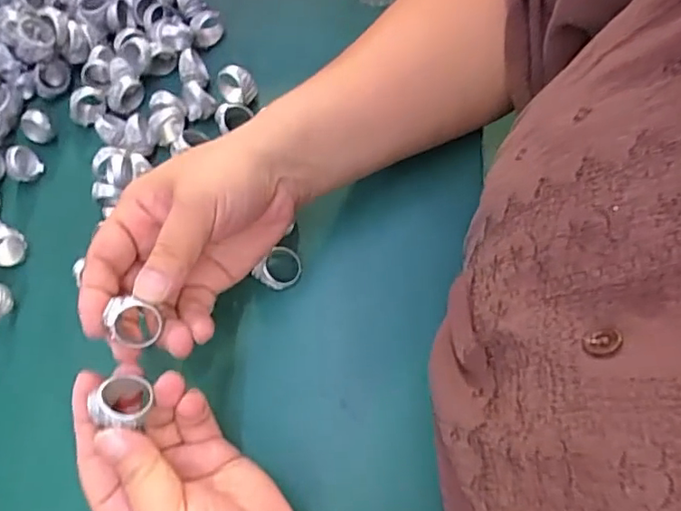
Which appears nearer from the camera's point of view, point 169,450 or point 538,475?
point 538,475

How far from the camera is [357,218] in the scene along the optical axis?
36.0cm

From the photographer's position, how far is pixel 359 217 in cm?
36.0

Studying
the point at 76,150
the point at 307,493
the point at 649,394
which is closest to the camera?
the point at 649,394

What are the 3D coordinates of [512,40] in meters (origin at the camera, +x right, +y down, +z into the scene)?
(0.092, -0.117, 0.321)

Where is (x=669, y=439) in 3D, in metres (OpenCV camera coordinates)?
(0.097, 0.055, 0.179)

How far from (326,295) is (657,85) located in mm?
200

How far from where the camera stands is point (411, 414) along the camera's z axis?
0.32m

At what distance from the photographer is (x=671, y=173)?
20.0 centimetres

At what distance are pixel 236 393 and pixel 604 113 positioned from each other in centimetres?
22.9

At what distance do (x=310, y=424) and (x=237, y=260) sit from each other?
0.10 m

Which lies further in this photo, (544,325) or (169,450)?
(169,450)

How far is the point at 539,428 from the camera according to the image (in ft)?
0.69

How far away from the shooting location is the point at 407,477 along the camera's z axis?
0.31 meters

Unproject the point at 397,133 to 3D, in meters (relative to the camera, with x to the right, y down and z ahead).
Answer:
(0.031, -0.070, 0.329)

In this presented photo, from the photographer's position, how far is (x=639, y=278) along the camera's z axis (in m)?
0.20

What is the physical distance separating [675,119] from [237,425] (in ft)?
0.81

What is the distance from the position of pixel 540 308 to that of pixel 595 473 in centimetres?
6.5

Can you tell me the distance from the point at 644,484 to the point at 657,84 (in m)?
0.13

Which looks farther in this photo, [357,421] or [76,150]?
[76,150]

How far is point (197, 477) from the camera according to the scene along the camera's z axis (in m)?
0.26

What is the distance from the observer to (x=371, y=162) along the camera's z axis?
32.8cm

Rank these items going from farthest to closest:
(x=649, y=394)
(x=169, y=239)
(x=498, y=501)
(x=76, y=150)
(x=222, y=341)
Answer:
(x=76, y=150) → (x=222, y=341) → (x=169, y=239) → (x=498, y=501) → (x=649, y=394)
